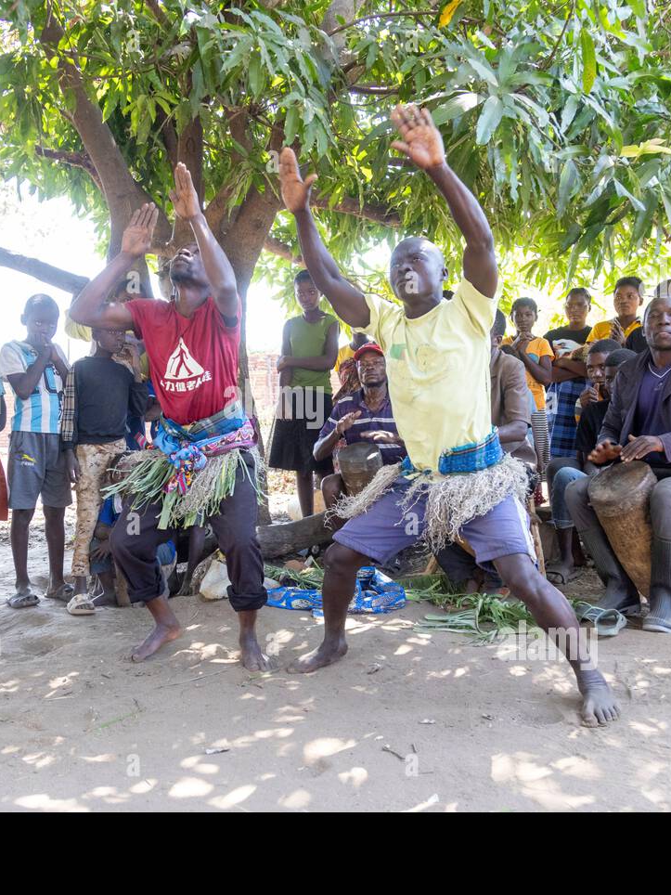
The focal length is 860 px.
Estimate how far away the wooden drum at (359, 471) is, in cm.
547.7
